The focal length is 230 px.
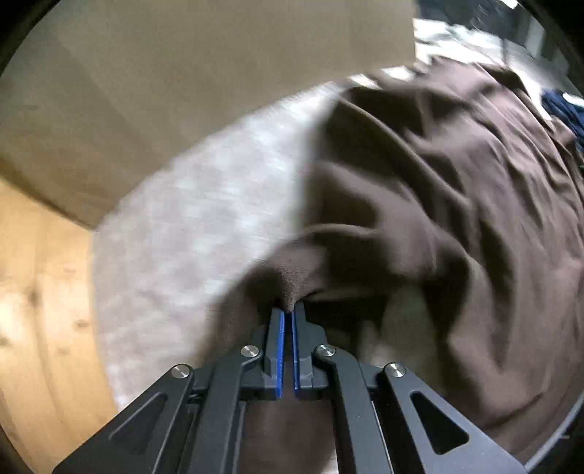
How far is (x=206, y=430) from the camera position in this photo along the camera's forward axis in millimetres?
39

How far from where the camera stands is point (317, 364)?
0.230 feet

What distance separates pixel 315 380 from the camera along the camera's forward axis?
64mm

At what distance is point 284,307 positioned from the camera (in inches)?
4.18

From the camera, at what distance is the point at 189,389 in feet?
0.173

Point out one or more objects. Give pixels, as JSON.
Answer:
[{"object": "brown garment", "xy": [438, 190]}, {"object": "pale cloth-covered table", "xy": [190, 233]}, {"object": "cardboard box", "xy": [164, 91]}]

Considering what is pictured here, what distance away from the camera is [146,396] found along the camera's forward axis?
0.146 ft
